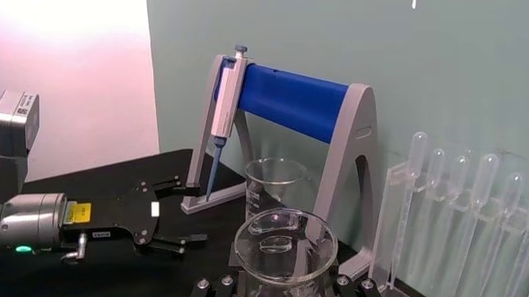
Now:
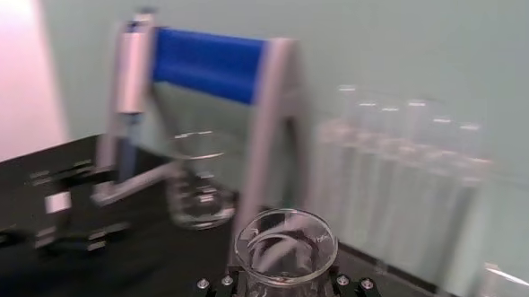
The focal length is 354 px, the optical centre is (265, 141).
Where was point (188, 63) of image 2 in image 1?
[273, 98]
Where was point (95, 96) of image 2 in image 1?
[188, 116]
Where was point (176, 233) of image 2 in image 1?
hidden
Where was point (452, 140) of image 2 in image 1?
[528, 198]
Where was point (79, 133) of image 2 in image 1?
[170, 147]
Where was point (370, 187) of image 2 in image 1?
[437, 234]
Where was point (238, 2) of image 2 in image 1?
[324, 46]
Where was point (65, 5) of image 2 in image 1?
[175, 37]
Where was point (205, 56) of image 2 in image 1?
[289, 94]
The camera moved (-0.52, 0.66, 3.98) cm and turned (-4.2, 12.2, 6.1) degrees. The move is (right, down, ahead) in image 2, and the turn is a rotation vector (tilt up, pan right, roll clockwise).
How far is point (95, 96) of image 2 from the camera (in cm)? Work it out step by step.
Match in image 1: (188, 116)
Lens distortion: small
With the camera's turn undone = (188, 116) rotated by (4.2, -12.2, -6.1) degrees = (99, 100)
Shift in x = 99 - 95 = 4 px, too small to triangulate
Estimated depth ≈ 84.5 cm
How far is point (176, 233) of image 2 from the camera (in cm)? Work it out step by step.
Match in image 1: hidden, so can't triangulate
Estimated depth ≈ 49.4 cm
